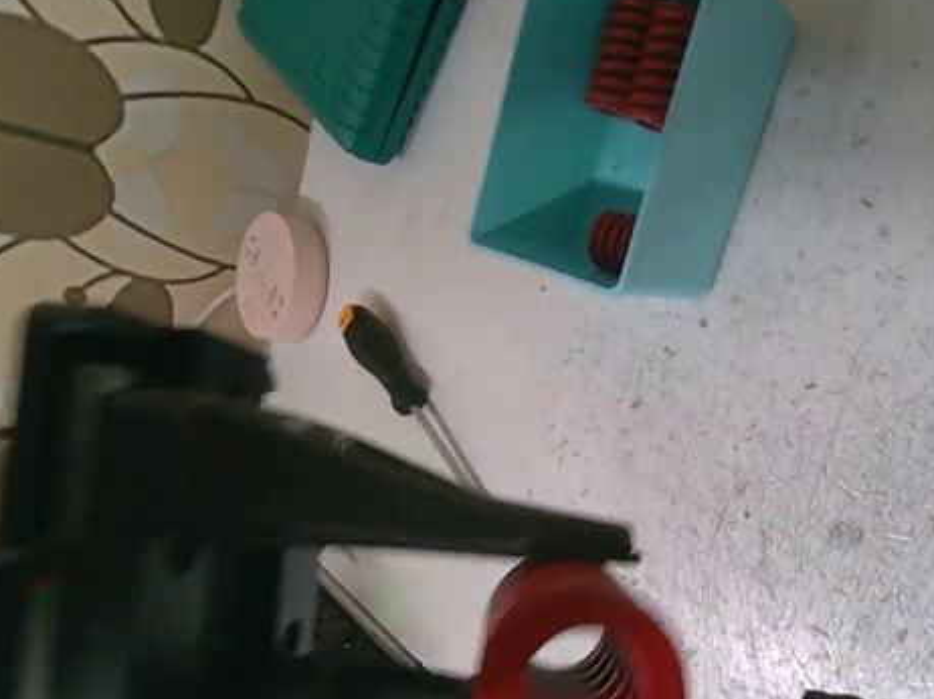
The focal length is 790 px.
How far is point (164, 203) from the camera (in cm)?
66.6
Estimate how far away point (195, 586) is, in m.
0.143
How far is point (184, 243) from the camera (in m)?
0.690
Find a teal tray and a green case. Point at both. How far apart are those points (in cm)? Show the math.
Teal tray: at (720, 142), depth: about 33.5 cm
Green case: at (356, 59), depth: about 51.4 cm
Offset across the image: about 24.1 cm
Depth offset = 51.4 - 33.5 = 17.9 cm
Total distance = sqrt(offset across the image^2 + depth offset^2) = sqrt(24.1^2 + 17.9^2) = 30.0 cm
